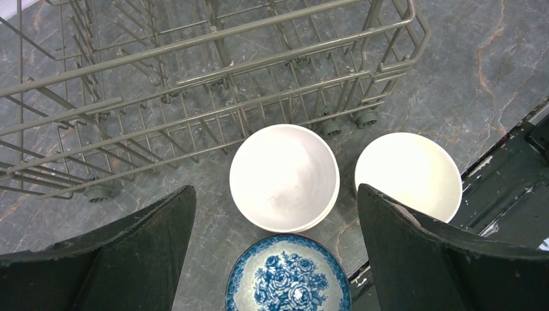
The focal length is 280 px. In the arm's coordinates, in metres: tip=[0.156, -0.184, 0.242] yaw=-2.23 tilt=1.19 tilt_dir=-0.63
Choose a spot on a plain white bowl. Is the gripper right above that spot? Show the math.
Plain white bowl: at (285, 171)
Going straight down, the gripper lands at: (287, 218)
Error right in the picture ≈ -0.004 m
Error up in the picture ≈ 0.055 m
Picture right, in the arm's axes = (cos(yaw), sin(yaw)) = (cos(-2.23), sin(-2.23)) = (-0.612, -0.790)
Picture up, in the arm's axes = (-sin(yaw), cos(yaw)) = (0.790, -0.612)
Move = error right × picture right + error up × picture up = -0.004 × (-0.612, -0.790) + 0.055 × (0.790, -0.612) = (0.046, -0.031) m
Goal = tip + move = (0.156, -0.184) + (0.046, -0.031) = (0.202, -0.215) m
Length of the move = √(0.046² + (-0.031)²) = 0.055 m
Lined up (within 0.02 m)? 0.055 ≥ 0.02, so no
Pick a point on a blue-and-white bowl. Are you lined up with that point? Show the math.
Blue-and-white bowl: at (287, 276)
Going straight down, the gripper lands at: (287, 218)
Error right in the picture ≈ -0.003 m
Error up in the picture ≈ -0.061 m
Picture right, in the arm's axes = (cos(yaw), sin(yaw)) = (cos(-2.23), sin(-2.23)) = (-0.612, -0.790)
Picture up, in the arm's axes = (-sin(yaw), cos(yaw)) = (0.790, -0.612)
Move = error right × picture right + error up × picture up = -0.003 × (-0.612, -0.790) + (-0.061) × (0.790, -0.612) = (-0.046, 0.040) m
Goal = tip + move = (0.156, -0.184) + (-0.046, 0.040) = (0.110, -0.144) m
Length of the move = √((-0.046)² + 0.040²) = 0.061 m
Lined up (within 0.02 m)? 0.061 ≥ 0.02, so no
